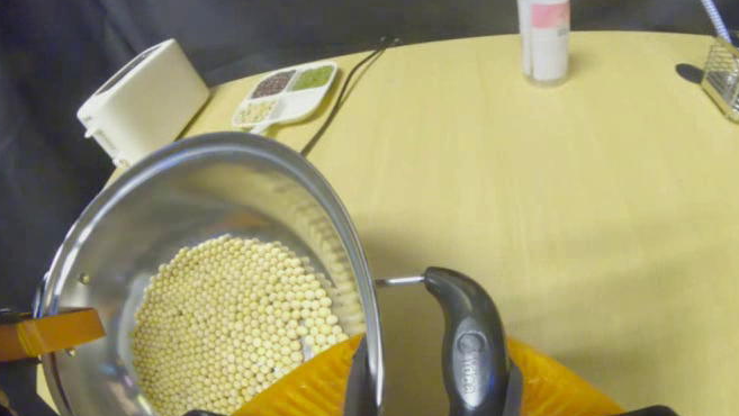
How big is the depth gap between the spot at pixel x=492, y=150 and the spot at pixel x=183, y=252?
Approx. 11.2cm
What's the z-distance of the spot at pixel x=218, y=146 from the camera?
Approx. 20.4cm
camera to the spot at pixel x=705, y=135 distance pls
Approx. 27.5cm
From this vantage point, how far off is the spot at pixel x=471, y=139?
Approx. 38.7cm
